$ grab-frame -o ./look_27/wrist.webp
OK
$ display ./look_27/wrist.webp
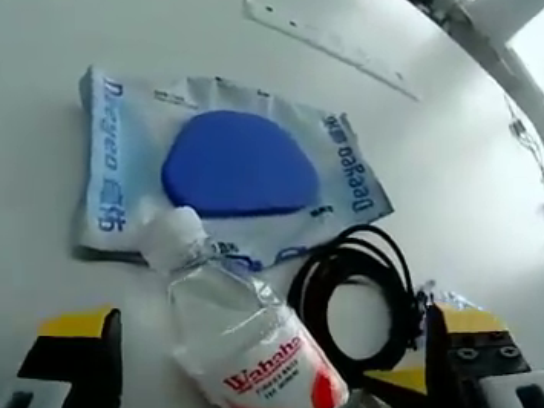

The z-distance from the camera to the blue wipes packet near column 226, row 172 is 0.196 meters.
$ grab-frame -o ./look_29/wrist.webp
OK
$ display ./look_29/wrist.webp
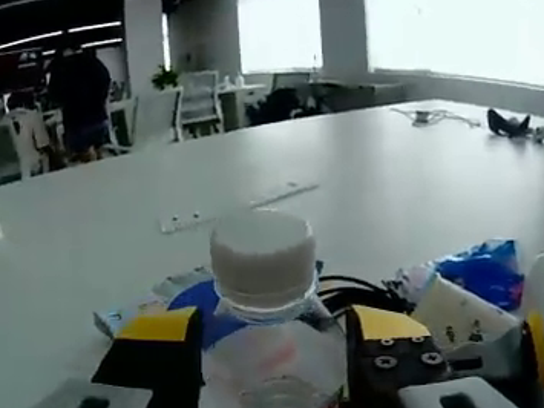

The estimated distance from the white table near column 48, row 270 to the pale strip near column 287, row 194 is 0.419 meters.
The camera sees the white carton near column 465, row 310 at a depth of 0.192 meters.
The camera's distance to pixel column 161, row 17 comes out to 4.763 meters.
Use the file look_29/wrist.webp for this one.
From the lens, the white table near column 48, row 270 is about 0.369 meters away.
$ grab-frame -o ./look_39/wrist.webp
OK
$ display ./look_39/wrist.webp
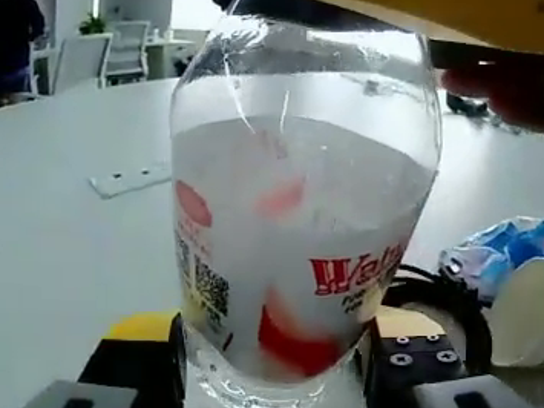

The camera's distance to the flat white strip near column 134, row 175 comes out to 0.350 meters.
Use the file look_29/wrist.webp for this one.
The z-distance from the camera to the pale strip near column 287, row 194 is 0.586 meters.
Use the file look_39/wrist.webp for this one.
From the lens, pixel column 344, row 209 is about 0.063 meters away.
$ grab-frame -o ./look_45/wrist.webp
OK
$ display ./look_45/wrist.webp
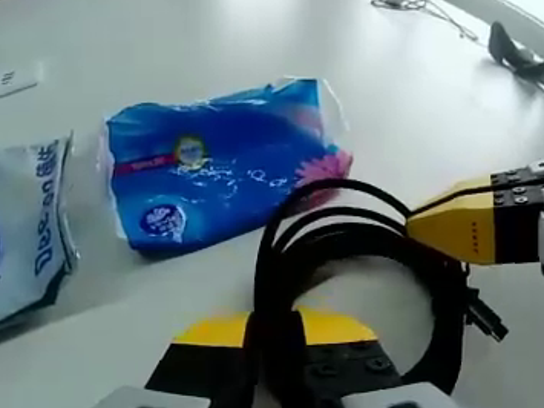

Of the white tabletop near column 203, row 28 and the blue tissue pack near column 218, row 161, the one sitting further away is the white tabletop.
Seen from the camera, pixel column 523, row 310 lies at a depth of 0.149 meters.
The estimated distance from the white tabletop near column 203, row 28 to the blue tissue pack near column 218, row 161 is 0.256 meters.
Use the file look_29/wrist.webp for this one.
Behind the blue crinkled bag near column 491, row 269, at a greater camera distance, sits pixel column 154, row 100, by 1.655 meters.
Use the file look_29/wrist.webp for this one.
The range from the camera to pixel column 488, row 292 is 0.274 meters.
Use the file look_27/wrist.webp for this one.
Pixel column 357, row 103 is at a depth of 0.340 meters.
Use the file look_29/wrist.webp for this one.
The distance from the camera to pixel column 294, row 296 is 0.100 meters.
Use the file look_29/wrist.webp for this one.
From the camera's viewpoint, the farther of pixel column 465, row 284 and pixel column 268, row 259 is pixel column 465, row 284.
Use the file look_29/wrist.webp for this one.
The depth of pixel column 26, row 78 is 2.285 meters.
